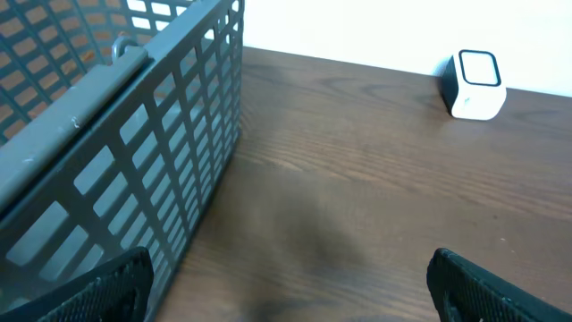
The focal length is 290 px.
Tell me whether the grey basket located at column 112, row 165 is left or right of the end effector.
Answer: For the grey basket located at column 112, row 165, it's left.
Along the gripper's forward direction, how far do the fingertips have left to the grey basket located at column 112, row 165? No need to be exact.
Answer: 7 cm more.
